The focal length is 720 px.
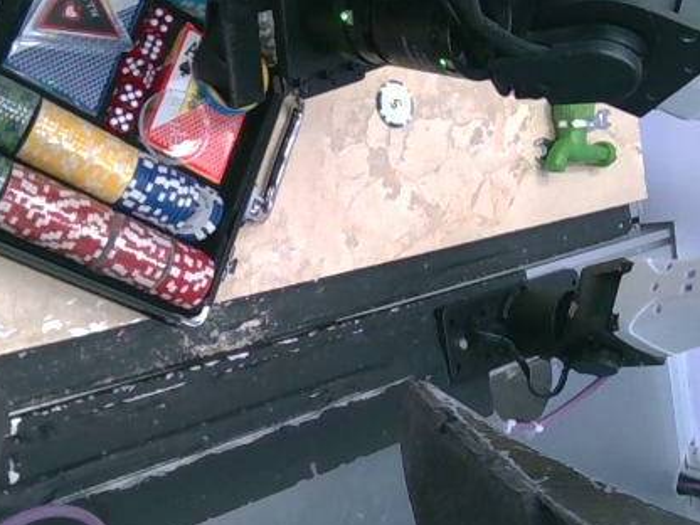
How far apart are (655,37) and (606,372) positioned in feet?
1.321

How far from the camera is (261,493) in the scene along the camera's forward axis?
53.5cm

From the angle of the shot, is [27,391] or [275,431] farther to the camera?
[275,431]

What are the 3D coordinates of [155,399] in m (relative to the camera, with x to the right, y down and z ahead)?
(-0.136, 0.096, 0.488)

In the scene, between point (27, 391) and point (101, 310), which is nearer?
point (27, 391)

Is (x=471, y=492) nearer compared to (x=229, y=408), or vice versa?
(x=471, y=492)

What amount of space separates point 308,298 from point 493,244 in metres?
0.227

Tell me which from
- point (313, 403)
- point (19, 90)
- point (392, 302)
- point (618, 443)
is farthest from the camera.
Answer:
point (618, 443)

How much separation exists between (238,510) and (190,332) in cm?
13.6

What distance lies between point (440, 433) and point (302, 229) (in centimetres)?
46.0

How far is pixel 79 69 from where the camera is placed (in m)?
0.431

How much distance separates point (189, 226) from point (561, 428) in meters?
0.473

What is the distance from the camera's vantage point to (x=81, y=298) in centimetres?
45.8

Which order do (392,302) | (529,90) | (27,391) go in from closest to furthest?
1. (529,90)
2. (27,391)
3. (392,302)

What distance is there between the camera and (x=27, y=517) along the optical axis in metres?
0.416

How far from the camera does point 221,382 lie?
521 mm

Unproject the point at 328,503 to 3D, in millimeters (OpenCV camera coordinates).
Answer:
(-19, 192, 574)

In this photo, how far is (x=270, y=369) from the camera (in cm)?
54.8

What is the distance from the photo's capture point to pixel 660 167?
0.902m

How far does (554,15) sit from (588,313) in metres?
0.371

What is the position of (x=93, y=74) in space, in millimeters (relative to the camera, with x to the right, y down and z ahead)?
(-162, -118, 437)

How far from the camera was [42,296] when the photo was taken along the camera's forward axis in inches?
17.36

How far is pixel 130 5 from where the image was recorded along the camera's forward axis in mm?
455
